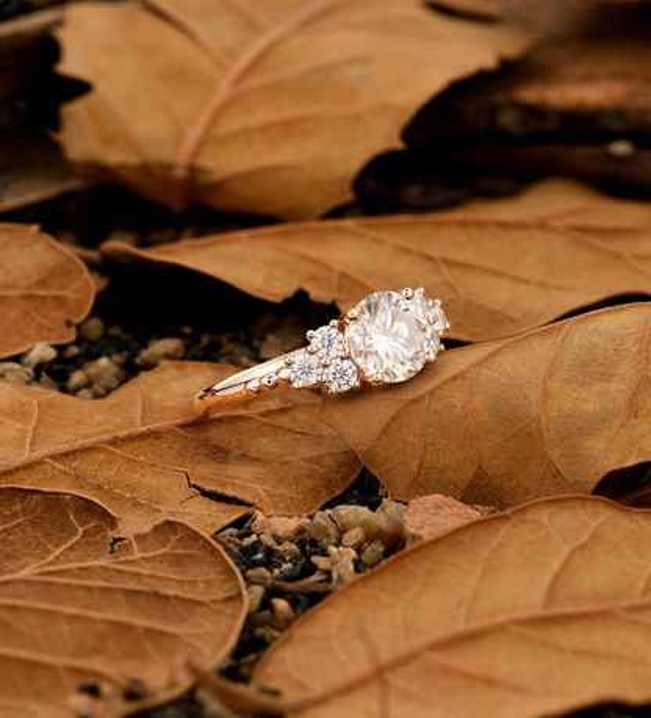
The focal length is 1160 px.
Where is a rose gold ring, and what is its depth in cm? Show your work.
Location: (346, 351)
Opposite edges: (199, 404), (443, 316)
Span in pixels = sqrt((443 - 199)^2 + (404 - 316)^2) = 259 px
True span: about 1.8 cm
Depth = focal length * true span / span in pixels = 1160 * 1.8 / 259 = 8.1 cm
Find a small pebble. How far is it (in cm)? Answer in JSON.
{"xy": [279, 526], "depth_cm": 7.6}
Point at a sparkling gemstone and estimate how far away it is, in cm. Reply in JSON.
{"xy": [388, 337], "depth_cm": 8.3}
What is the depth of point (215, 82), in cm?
10.2
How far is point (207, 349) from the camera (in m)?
0.092
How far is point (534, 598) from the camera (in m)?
0.066
